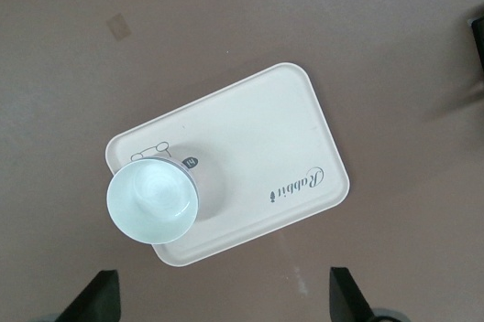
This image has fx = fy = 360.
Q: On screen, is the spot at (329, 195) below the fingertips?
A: no
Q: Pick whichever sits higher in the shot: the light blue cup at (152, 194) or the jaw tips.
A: the light blue cup at (152, 194)
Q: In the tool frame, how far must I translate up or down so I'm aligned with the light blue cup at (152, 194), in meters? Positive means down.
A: 0.043
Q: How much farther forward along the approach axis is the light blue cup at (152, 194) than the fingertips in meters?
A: 0.338
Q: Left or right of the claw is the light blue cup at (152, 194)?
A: left
